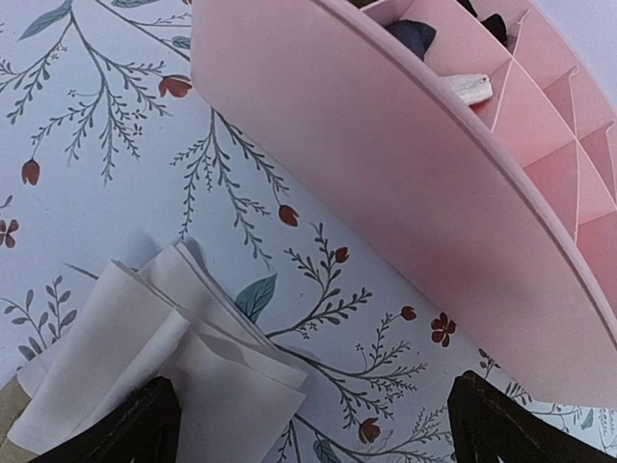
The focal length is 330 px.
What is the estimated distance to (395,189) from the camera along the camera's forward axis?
0.333 feet

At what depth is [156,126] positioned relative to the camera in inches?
4.87

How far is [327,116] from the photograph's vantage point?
94 millimetres

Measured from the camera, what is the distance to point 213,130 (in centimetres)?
13.3

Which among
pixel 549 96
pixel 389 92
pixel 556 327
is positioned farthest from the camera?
pixel 549 96

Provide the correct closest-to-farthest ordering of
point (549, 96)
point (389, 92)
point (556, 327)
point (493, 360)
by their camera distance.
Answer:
point (389, 92)
point (556, 327)
point (493, 360)
point (549, 96)

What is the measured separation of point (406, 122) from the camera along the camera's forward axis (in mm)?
77

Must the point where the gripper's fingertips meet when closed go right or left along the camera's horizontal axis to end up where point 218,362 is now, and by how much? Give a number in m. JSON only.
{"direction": "left", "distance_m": 0.033}

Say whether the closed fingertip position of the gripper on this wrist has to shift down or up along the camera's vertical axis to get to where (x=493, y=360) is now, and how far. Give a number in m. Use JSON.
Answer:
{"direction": "down", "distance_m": 0.019}

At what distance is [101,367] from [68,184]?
0.229ft

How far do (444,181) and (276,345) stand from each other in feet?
0.268

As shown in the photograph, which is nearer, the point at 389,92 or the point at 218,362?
the point at 389,92

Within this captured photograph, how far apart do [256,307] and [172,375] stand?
0.132 feet

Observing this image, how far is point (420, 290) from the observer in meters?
0.142

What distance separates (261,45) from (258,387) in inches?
4.37

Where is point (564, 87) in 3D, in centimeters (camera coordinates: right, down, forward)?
(19.6, -10.9, 18.4)

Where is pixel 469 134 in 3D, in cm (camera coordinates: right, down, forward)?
(3.7, -2.2, 6.7)

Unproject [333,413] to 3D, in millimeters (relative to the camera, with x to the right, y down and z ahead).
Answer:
(9, 73, 116)

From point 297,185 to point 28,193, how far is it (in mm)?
114

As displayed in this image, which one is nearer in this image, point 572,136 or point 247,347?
point 247,347

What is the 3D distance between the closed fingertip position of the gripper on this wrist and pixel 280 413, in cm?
2.2

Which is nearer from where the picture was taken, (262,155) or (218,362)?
(218,362)

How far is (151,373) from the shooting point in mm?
87

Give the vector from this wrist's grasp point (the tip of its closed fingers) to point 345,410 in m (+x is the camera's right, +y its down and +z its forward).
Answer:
(0.013, 0.020, 0.024)

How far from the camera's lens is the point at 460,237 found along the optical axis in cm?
9.7

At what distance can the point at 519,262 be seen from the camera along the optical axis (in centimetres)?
8.7

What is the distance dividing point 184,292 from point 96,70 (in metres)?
0.112
